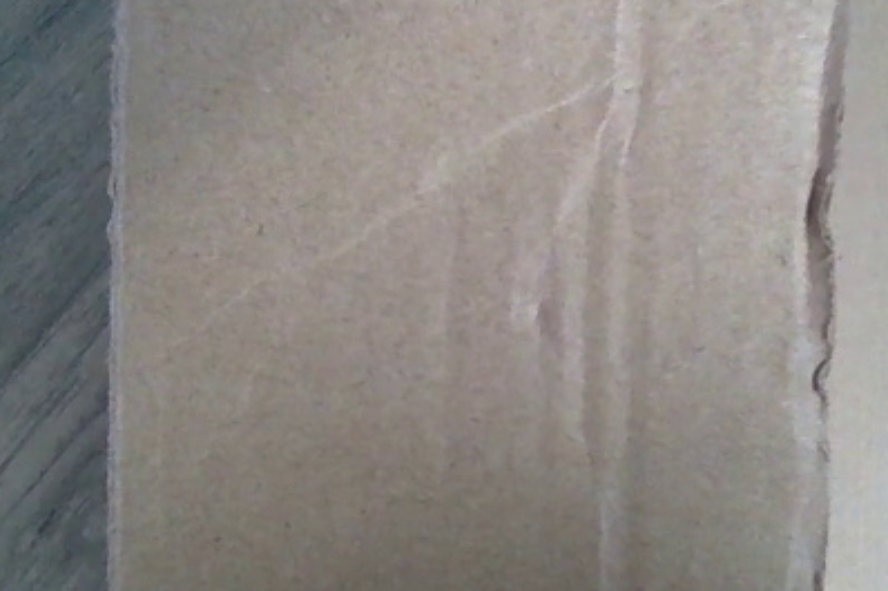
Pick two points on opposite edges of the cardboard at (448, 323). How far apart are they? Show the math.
Actual size ≈ 5.4 cm
Opposite edges: (113, 320), (823, 328)
Size in pixels = √((823 - 113)² + (328 - 320)²) = 710 px
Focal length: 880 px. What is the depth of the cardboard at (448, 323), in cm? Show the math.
Depth = focal length · actual size / size in pixels = 880 · 5.4 / 710 = 6.7 cm
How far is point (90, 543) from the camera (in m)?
0.257
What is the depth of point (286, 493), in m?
0.069
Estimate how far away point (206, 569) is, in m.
0.070
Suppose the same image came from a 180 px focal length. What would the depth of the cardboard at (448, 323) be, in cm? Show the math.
Depth = focal length · actual size / size in pixels = 180 · 5.4 / 710 = 1.4 cm
